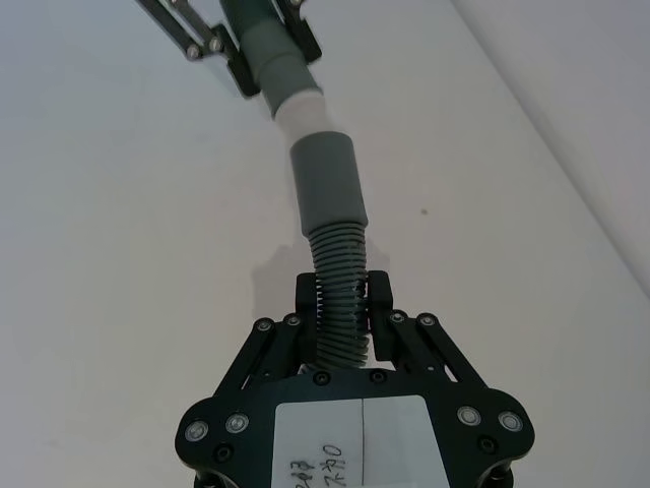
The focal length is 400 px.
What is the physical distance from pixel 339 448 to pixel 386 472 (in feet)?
0.041

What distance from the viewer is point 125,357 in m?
0.220

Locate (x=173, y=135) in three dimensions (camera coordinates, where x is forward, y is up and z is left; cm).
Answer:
(25.3, 6.9, 9.5)

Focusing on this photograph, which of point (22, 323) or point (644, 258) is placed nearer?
point (22, 323)

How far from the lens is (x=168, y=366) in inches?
8.77

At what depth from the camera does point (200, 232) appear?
0.248 meters

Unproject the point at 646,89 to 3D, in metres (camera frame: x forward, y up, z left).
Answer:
(0.325, 0.126, -0.266)

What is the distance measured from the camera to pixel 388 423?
0.106m

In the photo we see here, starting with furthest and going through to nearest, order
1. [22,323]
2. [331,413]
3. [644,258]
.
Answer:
[644,258] → [22,323] → [331,413]

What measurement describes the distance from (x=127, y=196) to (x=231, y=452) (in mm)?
192

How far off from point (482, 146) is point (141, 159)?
0.877 feet

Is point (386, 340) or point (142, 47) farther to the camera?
point (142, 47)

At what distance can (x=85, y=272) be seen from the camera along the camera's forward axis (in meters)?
0.227

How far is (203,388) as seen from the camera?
8.76 inches

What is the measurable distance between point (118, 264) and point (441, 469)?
0.207 meters

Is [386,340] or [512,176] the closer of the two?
[386,340]

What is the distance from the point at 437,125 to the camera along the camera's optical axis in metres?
0.338

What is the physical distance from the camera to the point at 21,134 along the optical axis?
23.6 cm

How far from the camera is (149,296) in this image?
0.233 meters

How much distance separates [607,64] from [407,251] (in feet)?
0.789

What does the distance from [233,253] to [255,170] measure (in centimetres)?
5.7

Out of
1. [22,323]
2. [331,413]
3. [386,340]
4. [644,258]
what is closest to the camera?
[331,413]

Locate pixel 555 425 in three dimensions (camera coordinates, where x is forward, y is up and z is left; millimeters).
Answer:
(292, -134, -172)
